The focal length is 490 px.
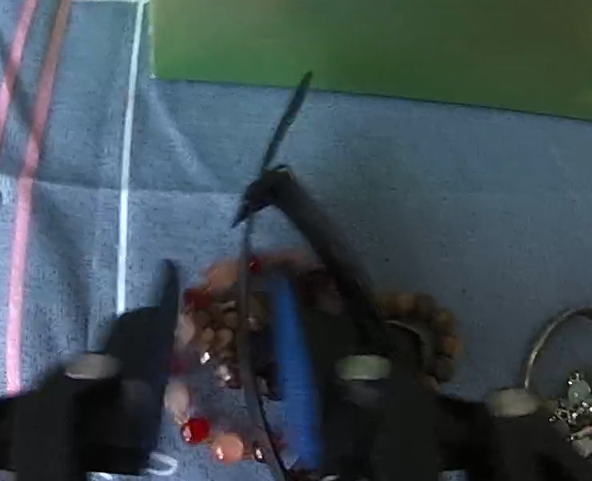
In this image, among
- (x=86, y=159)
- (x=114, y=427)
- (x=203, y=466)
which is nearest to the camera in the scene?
(x=114, y=427)

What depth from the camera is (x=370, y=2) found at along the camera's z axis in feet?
0.41

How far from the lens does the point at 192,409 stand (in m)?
0.13

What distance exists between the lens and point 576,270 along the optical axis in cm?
17.1

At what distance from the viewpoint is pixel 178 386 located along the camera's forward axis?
0.416 feet

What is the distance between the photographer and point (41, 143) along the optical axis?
5.52 inches

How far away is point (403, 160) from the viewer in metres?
0.17

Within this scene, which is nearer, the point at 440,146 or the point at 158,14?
the point at 158,14

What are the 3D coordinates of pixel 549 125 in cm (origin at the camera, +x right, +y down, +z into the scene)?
(11.3, -4.5, 19.3)

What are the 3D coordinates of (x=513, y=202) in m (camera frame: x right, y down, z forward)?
(0.083, -0.011, 0.174)

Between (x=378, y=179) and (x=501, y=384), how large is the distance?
82mm

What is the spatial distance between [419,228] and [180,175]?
8.0 cm

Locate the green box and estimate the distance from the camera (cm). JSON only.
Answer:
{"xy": [425, 26], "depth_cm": 13.8}

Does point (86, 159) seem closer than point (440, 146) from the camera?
Yes

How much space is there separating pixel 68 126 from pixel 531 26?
0.513 feet

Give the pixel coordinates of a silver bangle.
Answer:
(577, 330)

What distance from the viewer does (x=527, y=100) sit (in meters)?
0.18

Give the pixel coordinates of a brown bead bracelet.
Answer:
[433,330]

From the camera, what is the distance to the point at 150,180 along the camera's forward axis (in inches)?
5.73

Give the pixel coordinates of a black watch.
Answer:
[329,250]

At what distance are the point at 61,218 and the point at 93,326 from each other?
3.4 centimetres
